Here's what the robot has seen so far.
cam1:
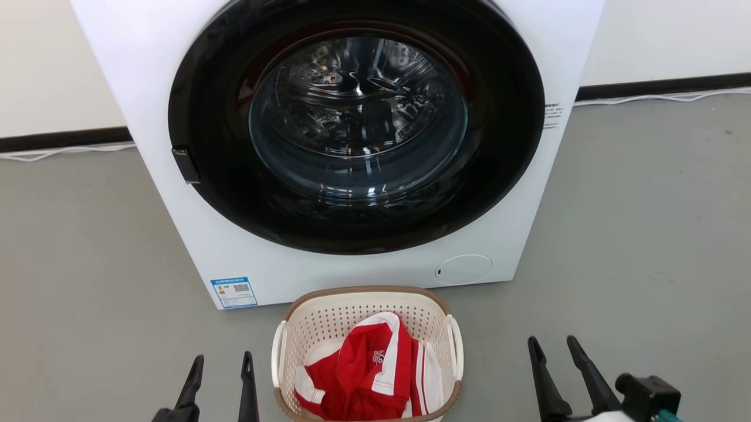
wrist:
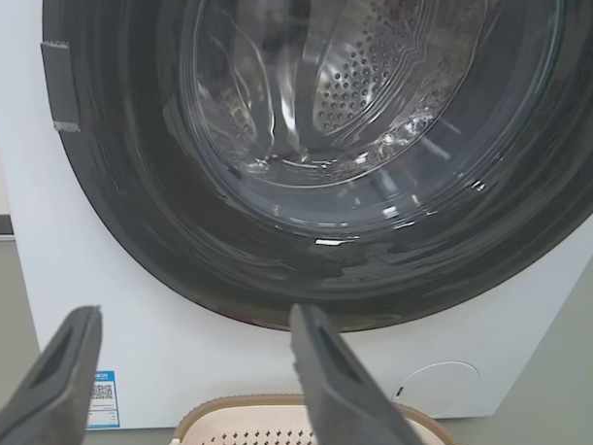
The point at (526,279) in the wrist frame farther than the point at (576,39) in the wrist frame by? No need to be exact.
By about 137 millimetres.
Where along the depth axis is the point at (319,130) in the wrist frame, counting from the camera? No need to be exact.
Maybe 459 millimetres.
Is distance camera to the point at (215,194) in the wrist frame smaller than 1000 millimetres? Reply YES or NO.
YES
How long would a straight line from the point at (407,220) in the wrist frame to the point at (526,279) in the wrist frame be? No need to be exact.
Somewhere around 185 millimetres.
